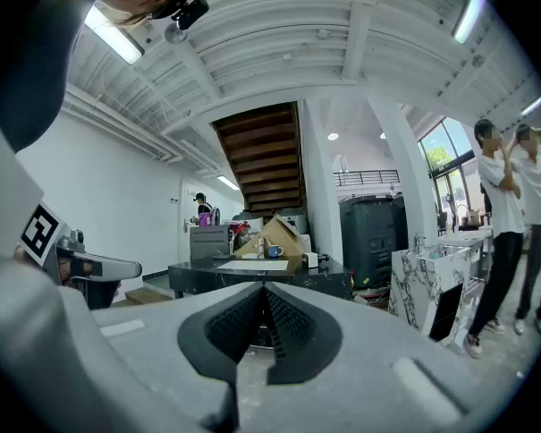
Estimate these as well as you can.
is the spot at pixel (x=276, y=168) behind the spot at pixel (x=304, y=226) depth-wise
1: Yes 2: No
1
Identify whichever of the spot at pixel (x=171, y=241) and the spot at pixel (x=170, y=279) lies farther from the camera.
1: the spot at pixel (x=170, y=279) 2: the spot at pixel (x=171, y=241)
2
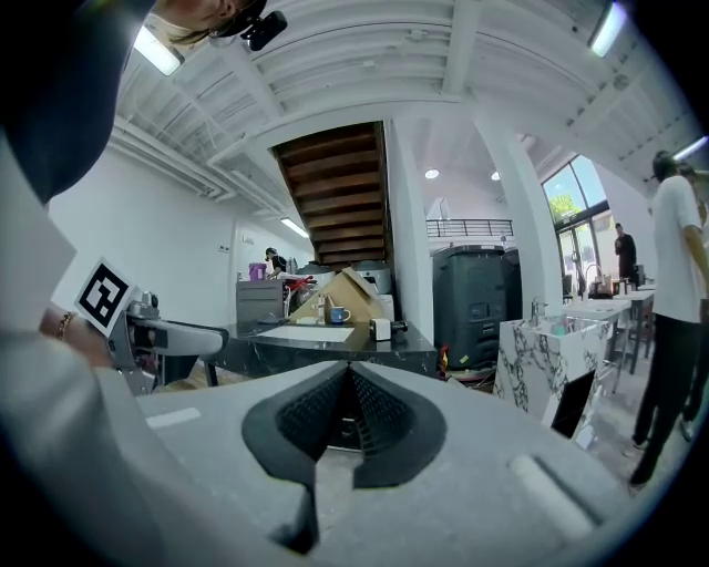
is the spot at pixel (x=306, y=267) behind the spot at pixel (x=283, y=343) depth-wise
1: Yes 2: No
1
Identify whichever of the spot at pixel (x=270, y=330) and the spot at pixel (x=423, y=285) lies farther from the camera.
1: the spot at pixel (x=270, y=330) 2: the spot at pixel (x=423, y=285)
2
